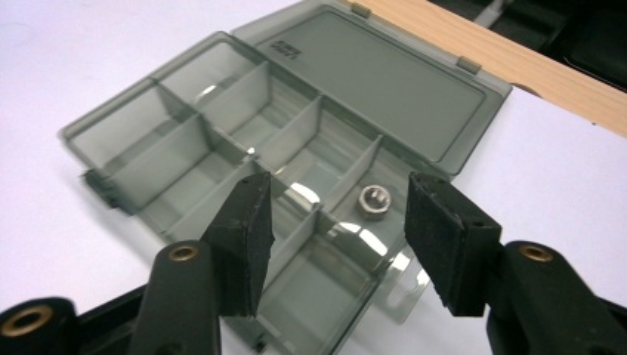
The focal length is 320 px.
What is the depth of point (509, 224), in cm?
21.9
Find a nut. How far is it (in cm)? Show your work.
Pixel: (374, 197)
Edges: (374, 185), (374, 219)
Span in the image = 219 − 185 = 34 px
Real span ≈ 2.2 cm
Depth = focal length × real span / span in the image = 320 × 2.2 / 34 = 20.7 cm
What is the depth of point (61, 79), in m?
0.263
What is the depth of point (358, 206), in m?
0.213
